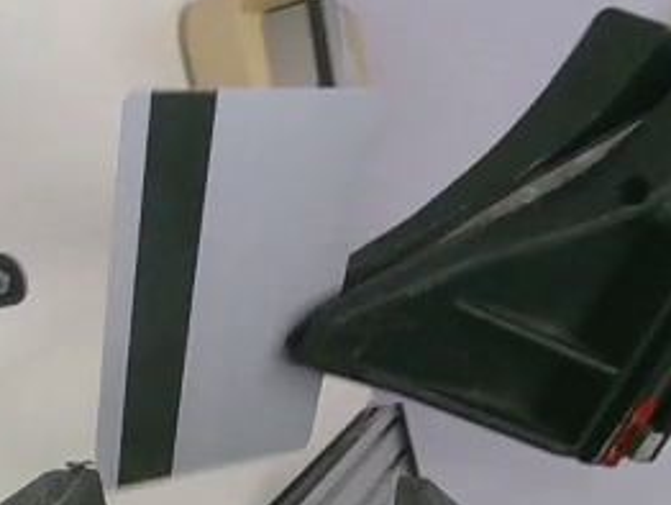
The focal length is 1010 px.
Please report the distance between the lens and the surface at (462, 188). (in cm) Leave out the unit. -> 24.1
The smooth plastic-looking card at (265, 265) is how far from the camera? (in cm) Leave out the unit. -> 20.3
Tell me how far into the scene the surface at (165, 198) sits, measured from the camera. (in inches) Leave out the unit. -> 7.3
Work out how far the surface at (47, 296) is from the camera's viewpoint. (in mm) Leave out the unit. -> 457
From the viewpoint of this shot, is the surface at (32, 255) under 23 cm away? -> Nope
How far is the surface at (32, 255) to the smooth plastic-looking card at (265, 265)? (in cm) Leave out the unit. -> 27.9
